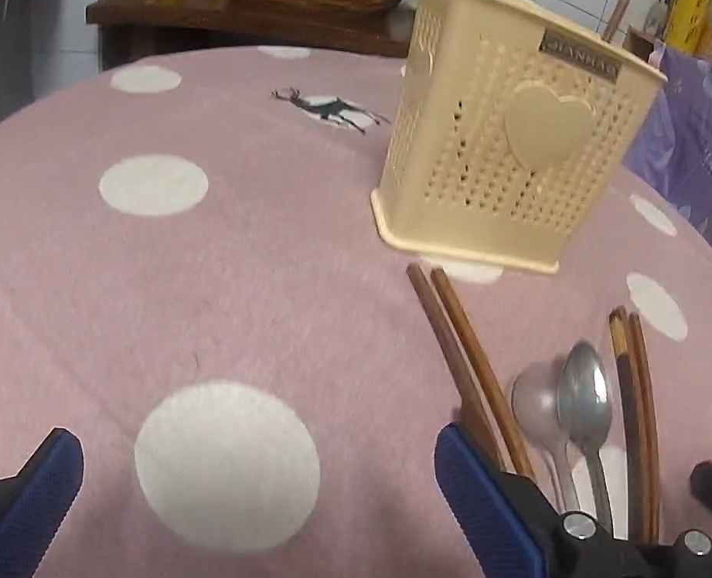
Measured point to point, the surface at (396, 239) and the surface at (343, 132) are 14.7 centimeters apart.
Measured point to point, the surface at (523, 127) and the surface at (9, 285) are 27.3 centimeters apart.
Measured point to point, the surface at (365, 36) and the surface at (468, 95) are 59.9 centimeters apart.
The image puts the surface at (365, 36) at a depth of 71.8 centimeters.
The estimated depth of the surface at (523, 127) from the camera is 22.8 centimeters.
